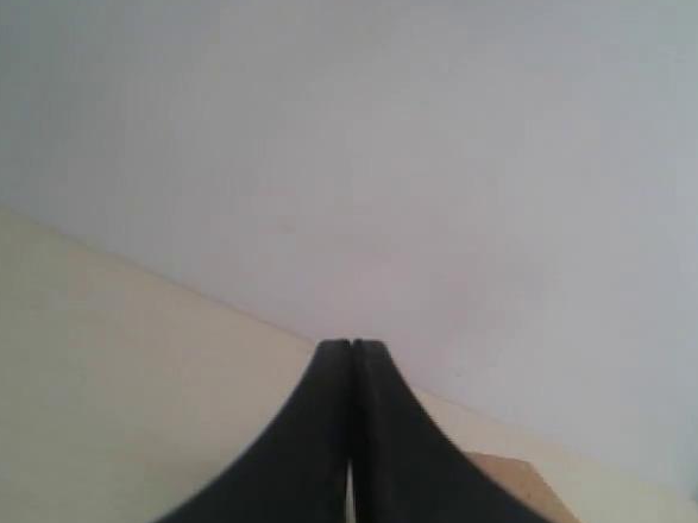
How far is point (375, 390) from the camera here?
0.311 ft

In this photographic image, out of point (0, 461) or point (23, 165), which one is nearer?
point (0, 461)

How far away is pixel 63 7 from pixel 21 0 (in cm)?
3.6

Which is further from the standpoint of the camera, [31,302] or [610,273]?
[610,273]

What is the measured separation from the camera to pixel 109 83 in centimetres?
57.6

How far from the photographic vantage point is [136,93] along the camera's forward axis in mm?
584

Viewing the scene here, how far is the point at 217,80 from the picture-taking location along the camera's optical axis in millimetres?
586

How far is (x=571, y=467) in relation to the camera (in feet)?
2.859

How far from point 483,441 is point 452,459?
0.771 meters

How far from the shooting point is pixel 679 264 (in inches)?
30.05

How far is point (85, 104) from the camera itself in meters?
0.583

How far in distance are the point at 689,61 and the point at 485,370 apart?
450 millimetres

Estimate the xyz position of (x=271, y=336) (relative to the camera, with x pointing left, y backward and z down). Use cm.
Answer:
(9.7, -74.3, 9.5)

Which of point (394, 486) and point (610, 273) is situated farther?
point (610, 273)

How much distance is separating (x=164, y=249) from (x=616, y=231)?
1.795ft

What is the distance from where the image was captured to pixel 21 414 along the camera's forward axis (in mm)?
441

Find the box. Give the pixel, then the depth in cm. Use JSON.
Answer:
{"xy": [522, 483], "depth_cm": 51.8}

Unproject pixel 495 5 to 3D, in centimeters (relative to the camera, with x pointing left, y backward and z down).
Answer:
(-14.6, -57.3, -25.6)
